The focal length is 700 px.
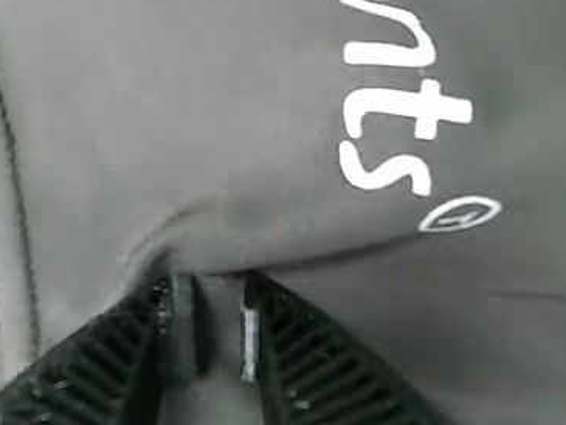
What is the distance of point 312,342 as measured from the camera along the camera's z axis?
13.0 cm

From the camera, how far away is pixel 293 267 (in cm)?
14.7

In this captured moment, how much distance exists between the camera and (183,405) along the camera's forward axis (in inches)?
5.81

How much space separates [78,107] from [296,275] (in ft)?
0.182

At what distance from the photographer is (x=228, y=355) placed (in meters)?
0.147

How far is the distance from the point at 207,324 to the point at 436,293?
48mm

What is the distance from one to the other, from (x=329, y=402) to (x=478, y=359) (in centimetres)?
5.1

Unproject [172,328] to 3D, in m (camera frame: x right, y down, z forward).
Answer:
(-0.022, 0.023, 0.141)

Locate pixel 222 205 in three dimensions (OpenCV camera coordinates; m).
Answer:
(-0.012, -0.001, 0.137)

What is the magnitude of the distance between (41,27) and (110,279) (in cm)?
5.1

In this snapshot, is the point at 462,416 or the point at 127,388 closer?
the point at 127,388

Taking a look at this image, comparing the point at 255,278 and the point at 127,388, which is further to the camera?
the point at 255,278

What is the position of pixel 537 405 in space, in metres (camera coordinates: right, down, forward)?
(0.052, 0.040, 0.153)

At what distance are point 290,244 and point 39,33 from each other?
0.063m

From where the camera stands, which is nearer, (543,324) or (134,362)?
(134,362)

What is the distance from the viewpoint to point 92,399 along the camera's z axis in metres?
0.112

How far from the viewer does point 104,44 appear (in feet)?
0.420

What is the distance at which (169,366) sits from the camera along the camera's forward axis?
143 millimetres

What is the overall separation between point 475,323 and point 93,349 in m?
0.078

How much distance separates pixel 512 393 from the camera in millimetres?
153

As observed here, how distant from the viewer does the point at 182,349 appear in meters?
0.143
